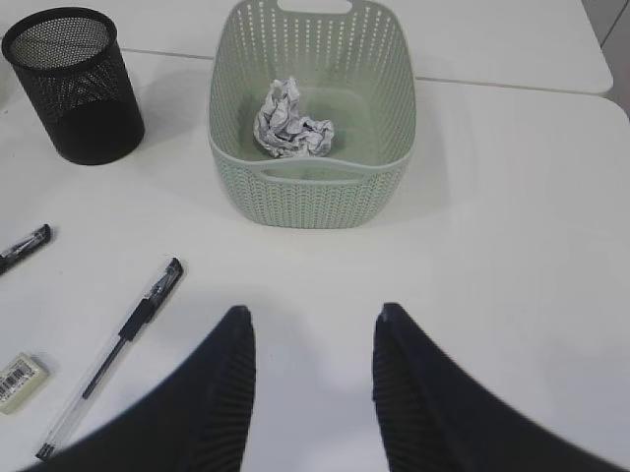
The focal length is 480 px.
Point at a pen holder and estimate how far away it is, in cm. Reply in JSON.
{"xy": [62, 51], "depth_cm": 41.9}
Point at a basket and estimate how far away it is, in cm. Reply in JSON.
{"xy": [348, 61], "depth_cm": 48.2}
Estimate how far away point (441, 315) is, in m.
0.36
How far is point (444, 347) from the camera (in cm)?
34.4
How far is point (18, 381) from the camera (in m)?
0.31
